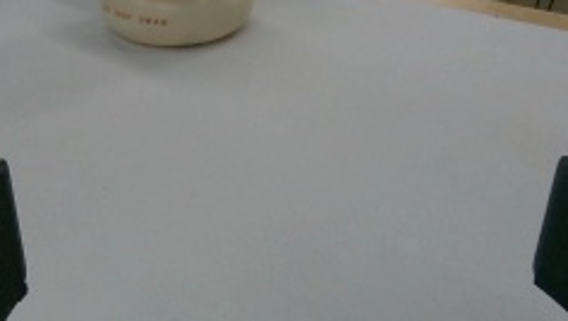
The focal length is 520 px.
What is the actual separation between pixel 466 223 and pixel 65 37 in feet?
0.923

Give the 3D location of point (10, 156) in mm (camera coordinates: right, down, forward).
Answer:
(-126, -2, 232)

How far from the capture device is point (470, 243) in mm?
198

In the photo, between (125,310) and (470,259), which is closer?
(125,310)

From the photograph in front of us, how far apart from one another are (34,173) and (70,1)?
9.12 inches

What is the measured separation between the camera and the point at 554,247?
3.57 inches

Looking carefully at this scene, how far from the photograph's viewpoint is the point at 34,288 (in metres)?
0.170

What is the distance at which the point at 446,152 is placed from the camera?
0.248 metres

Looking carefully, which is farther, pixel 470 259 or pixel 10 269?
pixel 470 259

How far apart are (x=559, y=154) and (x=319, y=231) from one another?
0.127 meters

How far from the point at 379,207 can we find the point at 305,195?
0.100 ft

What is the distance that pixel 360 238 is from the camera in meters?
0.198

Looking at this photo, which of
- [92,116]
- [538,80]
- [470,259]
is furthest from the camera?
[538,80]

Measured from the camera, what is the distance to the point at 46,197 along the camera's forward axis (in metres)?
0.209

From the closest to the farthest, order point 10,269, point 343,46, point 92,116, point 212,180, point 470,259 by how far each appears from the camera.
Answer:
point 10,269 < point 470,259 < point 212,180 < point 92,116 < point 343,46

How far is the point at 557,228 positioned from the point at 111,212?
0.161 metres

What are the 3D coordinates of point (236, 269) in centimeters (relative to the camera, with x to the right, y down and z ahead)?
(-1.7, 3.9, 18.2)

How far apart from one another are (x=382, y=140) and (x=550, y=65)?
0.144 m

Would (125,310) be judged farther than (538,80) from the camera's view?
No

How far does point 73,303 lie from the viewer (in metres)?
0.166

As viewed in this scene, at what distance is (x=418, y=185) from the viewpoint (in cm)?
22.7

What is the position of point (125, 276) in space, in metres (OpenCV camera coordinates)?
(-0.055, 0.041, 0.177)

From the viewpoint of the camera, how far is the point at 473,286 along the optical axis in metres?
0.181
